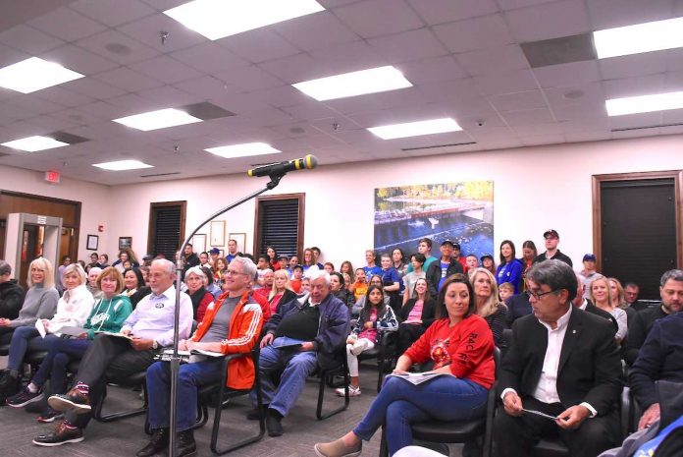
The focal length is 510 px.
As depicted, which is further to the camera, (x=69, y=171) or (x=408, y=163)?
(x=69, y=171)

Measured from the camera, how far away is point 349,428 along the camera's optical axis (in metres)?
3.58

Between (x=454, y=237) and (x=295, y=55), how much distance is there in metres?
4.46

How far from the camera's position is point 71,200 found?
11.8m

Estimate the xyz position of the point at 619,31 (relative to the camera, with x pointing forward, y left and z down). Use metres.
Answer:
(4.32, -2.35, -1.66)

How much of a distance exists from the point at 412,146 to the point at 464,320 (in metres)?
5.81

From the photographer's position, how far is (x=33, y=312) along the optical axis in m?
4.29

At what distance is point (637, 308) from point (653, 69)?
9.06ft

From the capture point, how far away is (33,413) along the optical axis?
3.74 m

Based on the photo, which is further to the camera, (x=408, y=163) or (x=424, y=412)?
(x=408, y=163)

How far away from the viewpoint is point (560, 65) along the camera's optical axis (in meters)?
4.95

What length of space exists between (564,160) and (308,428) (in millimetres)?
5995

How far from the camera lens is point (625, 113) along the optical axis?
625cm

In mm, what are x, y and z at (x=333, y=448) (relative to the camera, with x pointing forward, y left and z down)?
(2455, 40, 1054)

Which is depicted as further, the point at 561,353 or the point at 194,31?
the point at 194,31

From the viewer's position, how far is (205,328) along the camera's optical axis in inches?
134

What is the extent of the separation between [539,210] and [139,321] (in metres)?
6.19

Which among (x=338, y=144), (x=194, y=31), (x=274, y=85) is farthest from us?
(x=338, y=144)

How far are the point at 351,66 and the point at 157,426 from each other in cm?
373

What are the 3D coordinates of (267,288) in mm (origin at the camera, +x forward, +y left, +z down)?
(6102, 883, 714)

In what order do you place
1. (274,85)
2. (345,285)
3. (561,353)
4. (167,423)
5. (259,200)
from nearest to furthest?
(561,353) → (167,423) → (274,85) → (345,285) → (259,200)

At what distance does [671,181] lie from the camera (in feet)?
23.0

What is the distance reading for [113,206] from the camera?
12617mm
